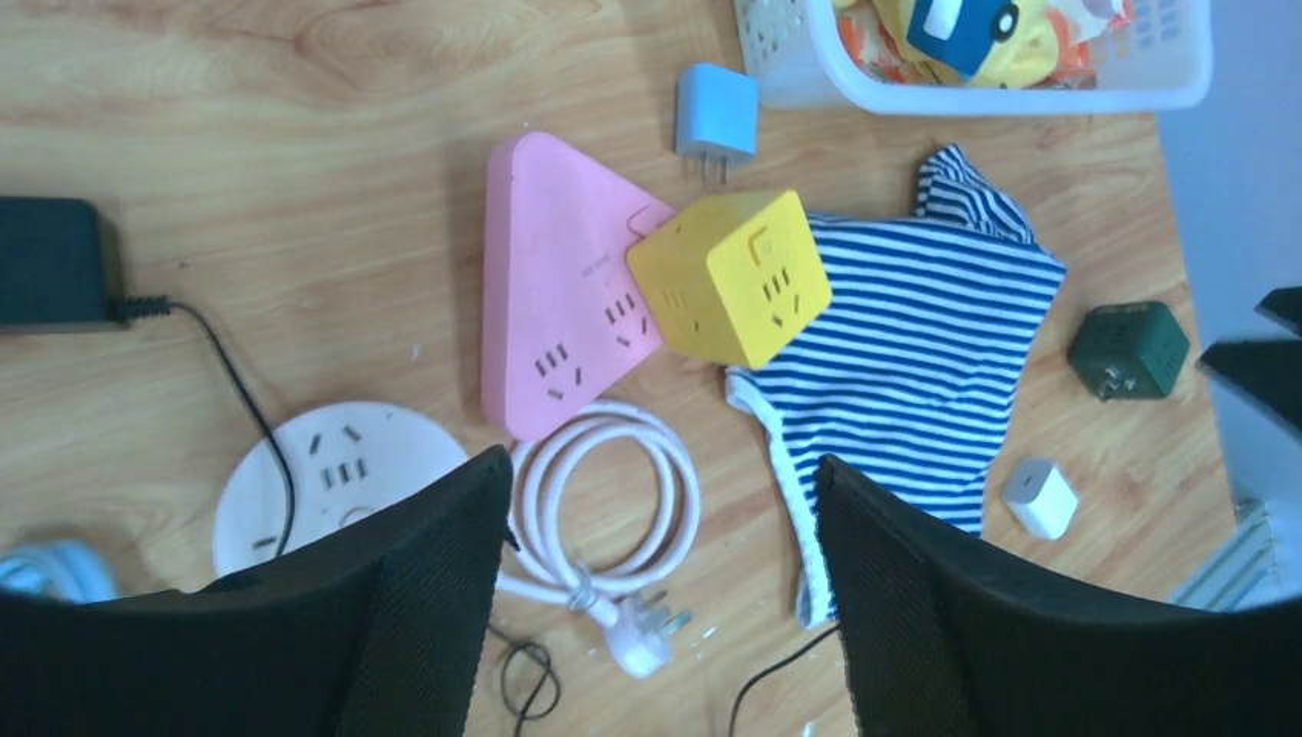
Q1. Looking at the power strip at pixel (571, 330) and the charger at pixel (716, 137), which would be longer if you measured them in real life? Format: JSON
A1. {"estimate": "power strip"}

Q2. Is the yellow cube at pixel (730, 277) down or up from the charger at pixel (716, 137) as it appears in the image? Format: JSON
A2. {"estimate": "down"}

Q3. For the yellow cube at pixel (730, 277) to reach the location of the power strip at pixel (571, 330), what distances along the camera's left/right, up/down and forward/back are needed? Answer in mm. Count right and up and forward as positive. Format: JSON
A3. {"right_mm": -68, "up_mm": -20, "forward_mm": 30}

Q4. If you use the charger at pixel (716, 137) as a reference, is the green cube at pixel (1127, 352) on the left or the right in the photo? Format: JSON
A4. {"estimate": "right"}

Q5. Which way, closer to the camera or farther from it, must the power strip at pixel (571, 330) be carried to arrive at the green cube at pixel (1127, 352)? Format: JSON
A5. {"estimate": "farther"}

